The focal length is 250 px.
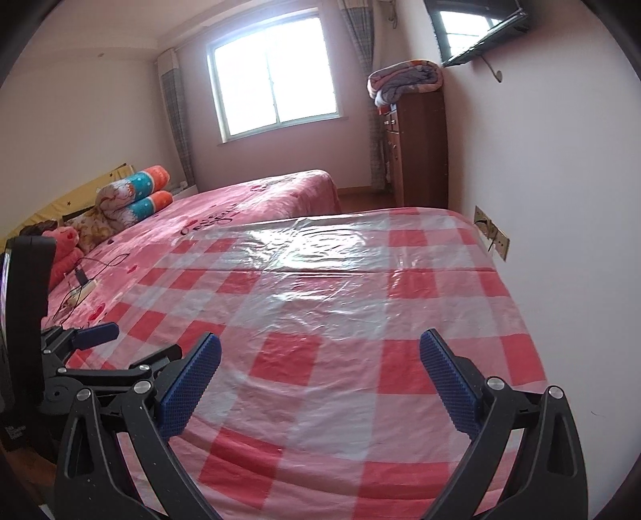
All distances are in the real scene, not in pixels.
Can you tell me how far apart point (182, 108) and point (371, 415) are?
11.171ft

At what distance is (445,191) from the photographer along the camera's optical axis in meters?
1.41

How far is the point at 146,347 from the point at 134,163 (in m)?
2.88

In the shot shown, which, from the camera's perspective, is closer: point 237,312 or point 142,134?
point 237,312

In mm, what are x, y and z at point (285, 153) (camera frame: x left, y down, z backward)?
(407, -1223, -2487)

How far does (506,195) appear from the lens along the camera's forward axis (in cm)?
68.1

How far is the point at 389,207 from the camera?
2.10 meters

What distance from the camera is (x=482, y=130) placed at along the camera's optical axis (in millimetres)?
750

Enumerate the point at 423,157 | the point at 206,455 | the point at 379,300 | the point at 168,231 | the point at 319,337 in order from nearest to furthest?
the point at 206,455 → the point at 319,337 → the point at 379,300 → the point at 168,231 → the point at 423,157

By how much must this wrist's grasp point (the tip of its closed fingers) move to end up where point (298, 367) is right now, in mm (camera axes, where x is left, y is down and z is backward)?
(22, 52, -70)

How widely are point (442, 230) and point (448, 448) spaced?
12.60 inches

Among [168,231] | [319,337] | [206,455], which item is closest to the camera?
[206,455]

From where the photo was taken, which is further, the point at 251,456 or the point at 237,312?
the point at 237,312

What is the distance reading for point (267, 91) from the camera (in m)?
2.23

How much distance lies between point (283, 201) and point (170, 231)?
22.63 inches

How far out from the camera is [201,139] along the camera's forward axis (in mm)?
2497

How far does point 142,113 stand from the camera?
6.317 ft

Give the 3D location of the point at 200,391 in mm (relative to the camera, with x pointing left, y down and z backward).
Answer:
(51, 53, -84)

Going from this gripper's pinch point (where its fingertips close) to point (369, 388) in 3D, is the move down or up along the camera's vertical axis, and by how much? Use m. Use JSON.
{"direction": "down", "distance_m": 0.059}

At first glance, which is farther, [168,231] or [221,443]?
[168,231]

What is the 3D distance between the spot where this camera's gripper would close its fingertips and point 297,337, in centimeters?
10.9

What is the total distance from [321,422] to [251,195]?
1.26 metres

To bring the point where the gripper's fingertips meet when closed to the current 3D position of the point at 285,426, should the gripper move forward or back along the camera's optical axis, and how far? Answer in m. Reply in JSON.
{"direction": "forward", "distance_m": 0.023}

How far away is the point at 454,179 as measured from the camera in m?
1.24

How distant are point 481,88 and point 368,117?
1696 mm

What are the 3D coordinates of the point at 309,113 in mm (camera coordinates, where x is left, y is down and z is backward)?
(138, -1646, -2313)

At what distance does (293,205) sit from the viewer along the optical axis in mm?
1036
